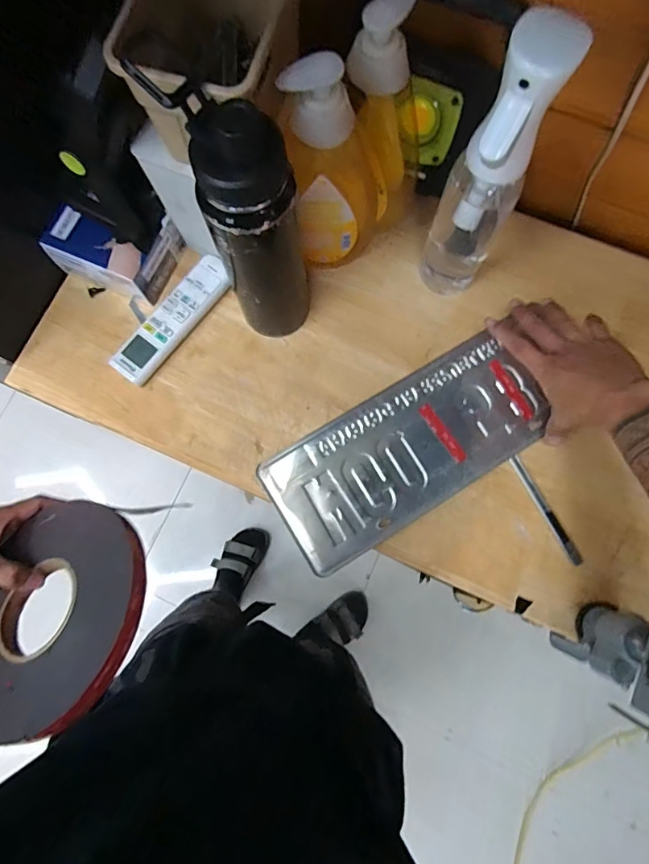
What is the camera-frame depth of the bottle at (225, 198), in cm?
43.4
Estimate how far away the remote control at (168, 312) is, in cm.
54.8
